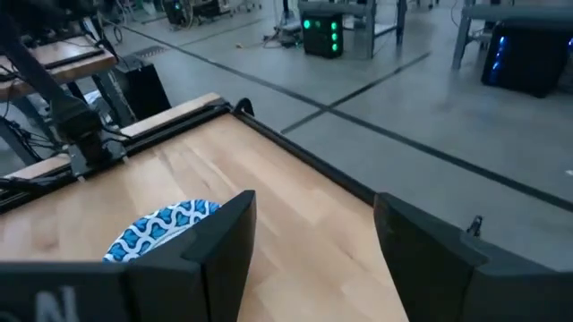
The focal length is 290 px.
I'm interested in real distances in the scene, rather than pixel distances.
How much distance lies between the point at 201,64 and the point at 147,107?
1963 millimetres

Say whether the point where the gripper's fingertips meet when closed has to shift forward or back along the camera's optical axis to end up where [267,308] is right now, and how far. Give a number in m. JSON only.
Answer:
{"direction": "forward", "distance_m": 0.283}

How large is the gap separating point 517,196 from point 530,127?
78.2 centimetres

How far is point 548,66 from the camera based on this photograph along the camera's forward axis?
2.213 m

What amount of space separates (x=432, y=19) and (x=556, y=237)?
4254mm

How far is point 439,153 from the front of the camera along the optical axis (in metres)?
1.982

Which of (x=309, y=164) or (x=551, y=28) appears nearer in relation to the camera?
(x=309, y=164)

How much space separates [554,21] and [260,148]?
8.724 feet

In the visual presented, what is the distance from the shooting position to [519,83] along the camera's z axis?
2.424 meters

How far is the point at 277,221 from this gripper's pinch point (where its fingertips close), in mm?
418

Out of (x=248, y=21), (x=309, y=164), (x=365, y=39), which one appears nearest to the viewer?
(x=309, y=164)

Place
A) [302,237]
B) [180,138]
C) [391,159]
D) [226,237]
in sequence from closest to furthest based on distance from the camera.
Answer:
[226,237]
[302,237]
[180,138]
[391,159]

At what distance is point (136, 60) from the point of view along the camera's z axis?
267.3cm

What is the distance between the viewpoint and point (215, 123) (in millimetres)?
850

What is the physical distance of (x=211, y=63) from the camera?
14.010 feet

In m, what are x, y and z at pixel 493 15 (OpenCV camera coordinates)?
(1.857, -1.299, 2.575)

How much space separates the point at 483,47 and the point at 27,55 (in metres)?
3.998

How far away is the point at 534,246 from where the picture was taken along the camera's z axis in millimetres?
1344

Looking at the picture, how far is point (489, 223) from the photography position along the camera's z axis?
148.0 cm

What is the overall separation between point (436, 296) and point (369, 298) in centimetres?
35.4

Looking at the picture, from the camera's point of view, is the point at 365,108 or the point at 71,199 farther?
the point at 365,108

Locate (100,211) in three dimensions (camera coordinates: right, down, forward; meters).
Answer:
(-0.390, 0.106, 0.612)

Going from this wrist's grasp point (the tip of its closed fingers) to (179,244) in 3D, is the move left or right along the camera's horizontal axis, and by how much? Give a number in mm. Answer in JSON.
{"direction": "left", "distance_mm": 35}

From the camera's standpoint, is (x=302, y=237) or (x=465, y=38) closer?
(x=302, y=237)

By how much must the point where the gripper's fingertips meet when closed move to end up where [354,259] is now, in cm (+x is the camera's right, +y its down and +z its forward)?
(9.2, 12.8, 32.3)

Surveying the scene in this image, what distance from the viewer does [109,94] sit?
7.180 feet

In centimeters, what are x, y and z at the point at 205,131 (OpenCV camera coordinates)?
(-22.7, -8.6, 82.8)
